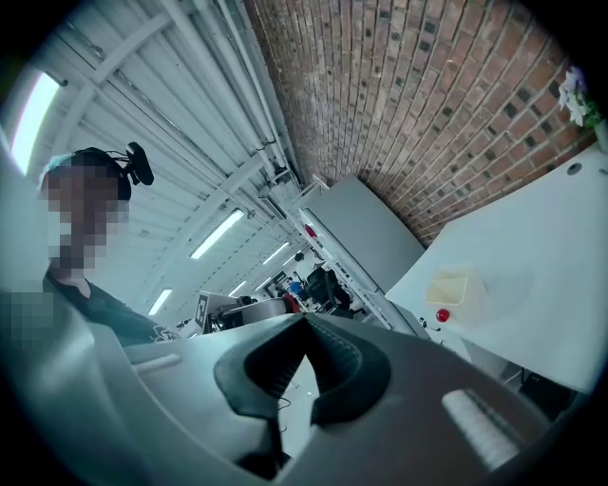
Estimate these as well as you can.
Between the point at (297, 131) and the point at (256, 210), the greater distance from the camera belongs to the point at (256, 210).
The depth of the point at (364, 242) is 1.01 m.
Checking the point at (399, 175) against the point at (335, 181), the one with less depth is the point at (399, 175).
The vector from the point at (364, 242) to the point at (314, 137) has a length of 1.12 m.
From the viewpoint of this photo, the point at (314, 137) is 1.24 m away.
